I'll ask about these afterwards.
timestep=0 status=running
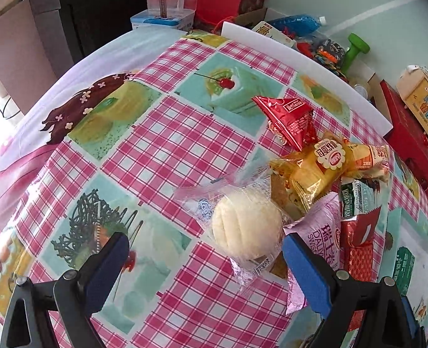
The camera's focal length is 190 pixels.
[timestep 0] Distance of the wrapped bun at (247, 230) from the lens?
About 13.2 centimeters from the camera.
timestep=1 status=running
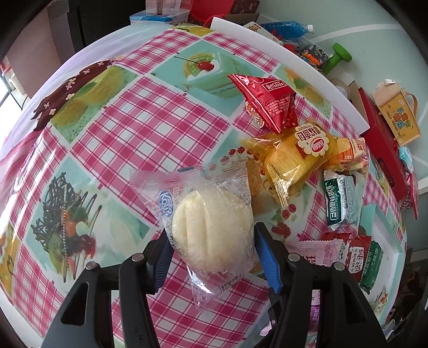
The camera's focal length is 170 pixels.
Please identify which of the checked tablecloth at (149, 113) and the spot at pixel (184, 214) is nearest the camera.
The spot at pixel (184, 214) is nearer.
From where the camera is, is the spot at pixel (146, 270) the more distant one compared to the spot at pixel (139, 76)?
no
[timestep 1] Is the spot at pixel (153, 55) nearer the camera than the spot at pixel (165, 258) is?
no
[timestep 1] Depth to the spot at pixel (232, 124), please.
Estimated at 16.7 centimeters.
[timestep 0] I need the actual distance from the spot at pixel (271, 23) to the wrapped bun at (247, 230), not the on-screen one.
About 61.1 centimeters.
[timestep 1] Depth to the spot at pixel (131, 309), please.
Roughly 4.2 centimeters from the viewpoint.
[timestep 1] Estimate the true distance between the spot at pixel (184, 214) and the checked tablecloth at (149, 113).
That's roughly 11.5 centimeters.
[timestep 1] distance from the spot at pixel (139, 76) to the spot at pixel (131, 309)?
My estimate is 22.2 centimeters.
